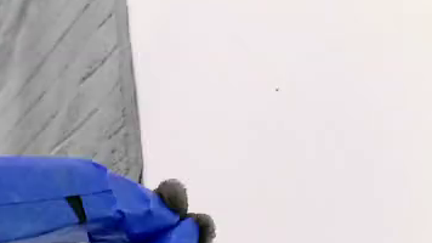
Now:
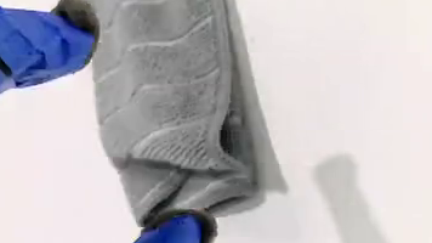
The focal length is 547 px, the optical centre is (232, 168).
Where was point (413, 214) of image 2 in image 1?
out of view
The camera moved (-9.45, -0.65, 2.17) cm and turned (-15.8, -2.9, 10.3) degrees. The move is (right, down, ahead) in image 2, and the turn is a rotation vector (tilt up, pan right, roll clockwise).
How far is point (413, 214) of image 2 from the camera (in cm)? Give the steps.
Same point in image 1: out of view, so can't triangulate
Depth ≈ 18.1 cm
